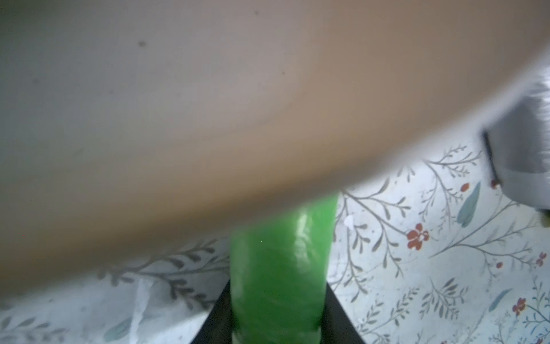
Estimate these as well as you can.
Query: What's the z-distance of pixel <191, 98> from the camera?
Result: 7.5 cm
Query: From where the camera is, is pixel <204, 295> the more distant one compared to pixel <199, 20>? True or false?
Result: true
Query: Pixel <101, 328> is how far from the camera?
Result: 8.1 cm
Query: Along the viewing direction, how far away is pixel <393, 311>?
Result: 13.1 cm
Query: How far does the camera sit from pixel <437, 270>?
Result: 13.7 cm
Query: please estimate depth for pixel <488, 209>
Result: 14.3 cm
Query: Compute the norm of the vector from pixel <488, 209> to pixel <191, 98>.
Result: 21.0 cm
